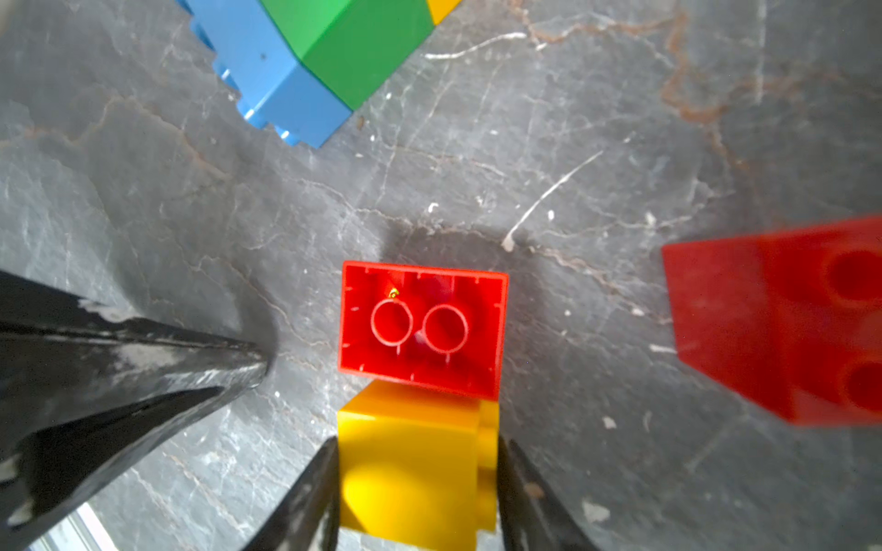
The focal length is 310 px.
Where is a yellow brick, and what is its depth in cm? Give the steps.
Pixel: (418, 439)
Opposite edges: (339, 463), (495, 468)
Apparent size = √((495 - 339)² + (468 - 463)²) = 156 px
Actual size ≈ 4.1 cm
Depth = focal length · actual size / apparent size = 310 · 4.1 / 156 = 8.1 cm
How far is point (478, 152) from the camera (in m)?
0.102
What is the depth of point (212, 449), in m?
0.139
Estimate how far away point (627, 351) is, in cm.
9.3
